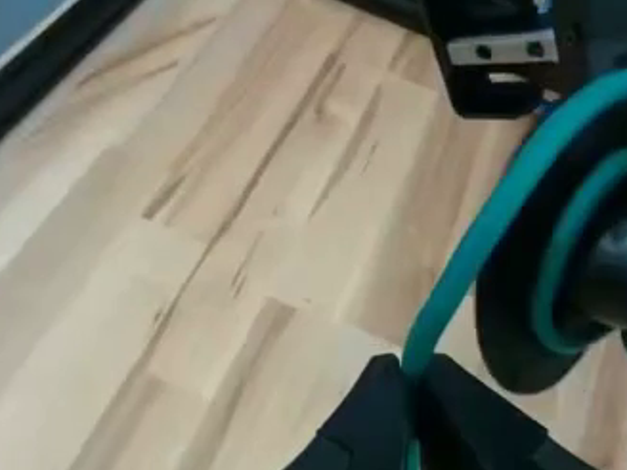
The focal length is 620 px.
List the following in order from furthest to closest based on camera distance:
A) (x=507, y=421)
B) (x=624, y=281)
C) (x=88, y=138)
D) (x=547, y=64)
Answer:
(x=88, y=138) → (x=547, y=64) → (x=624, y=281) → (x=507, y=421)

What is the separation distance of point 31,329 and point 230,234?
0.119 meters

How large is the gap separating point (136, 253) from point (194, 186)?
5.9cm

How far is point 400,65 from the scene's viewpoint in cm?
48.8

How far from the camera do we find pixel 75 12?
0.435 meters

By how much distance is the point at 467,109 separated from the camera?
0.822 feet

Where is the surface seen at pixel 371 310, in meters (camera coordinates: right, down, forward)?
(0.034, 0.044, 0.357)

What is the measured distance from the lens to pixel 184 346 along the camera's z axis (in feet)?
1.068

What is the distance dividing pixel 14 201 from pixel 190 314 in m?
0.122

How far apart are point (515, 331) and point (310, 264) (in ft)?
0.826

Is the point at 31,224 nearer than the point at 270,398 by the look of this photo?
No

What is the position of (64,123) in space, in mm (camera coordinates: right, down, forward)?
(-155, -69, 399)

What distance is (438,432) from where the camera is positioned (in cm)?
8.1

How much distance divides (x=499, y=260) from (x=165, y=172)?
304 mm

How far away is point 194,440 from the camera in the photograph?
0.978 feet

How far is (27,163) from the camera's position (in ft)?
1.235

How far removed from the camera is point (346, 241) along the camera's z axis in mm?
382

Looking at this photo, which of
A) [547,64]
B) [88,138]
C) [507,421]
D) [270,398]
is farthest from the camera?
[88,138]

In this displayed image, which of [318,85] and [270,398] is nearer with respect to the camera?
[270,398]

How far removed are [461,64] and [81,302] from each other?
0.226 m

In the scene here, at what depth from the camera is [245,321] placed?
339 mm

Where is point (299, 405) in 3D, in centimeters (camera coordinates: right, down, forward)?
(-0.7, 8.9, 31.6)

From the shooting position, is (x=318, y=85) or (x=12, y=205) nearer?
(x=12, y=205)
